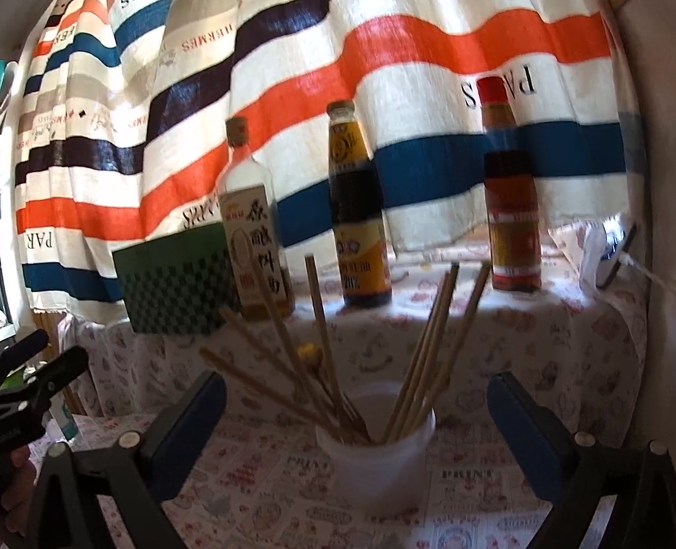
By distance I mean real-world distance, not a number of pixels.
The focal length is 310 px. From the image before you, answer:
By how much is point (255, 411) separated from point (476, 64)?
0.543 meters

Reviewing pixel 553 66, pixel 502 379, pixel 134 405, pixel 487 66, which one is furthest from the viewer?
pixel 134 405

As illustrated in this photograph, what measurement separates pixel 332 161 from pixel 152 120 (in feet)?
0.965

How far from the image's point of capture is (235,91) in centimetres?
35.0

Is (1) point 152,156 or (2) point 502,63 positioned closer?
(2) point 502,63

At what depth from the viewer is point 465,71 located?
11.66 inches

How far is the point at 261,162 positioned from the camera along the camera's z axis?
1.198ft

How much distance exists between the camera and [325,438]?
20.9 centimetres

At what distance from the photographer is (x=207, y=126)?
0.399 metres

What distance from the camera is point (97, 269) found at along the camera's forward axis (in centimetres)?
46.5

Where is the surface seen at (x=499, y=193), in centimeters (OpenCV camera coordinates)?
(17.5, -9.0, 29.6)

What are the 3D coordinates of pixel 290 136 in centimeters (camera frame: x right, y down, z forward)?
(-6.0, -16.9, 35.0)

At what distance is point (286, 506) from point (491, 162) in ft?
1.380

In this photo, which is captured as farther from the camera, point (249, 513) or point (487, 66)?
point (487, 66)

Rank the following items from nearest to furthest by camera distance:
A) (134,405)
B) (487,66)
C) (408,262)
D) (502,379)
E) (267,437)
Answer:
(502,379) → (487,66) → (267,437) → (408,262) → (134,405)

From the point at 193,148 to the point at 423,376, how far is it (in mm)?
434

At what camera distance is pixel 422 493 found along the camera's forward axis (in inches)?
8.88

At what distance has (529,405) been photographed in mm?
74

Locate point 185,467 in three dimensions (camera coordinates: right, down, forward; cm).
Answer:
(-4.6, 5.6, 7.0)

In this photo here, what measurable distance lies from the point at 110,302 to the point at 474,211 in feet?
2.058

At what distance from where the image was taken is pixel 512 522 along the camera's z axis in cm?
16.5

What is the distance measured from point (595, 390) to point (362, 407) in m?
0.289

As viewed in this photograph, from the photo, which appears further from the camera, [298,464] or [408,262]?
[408,262]
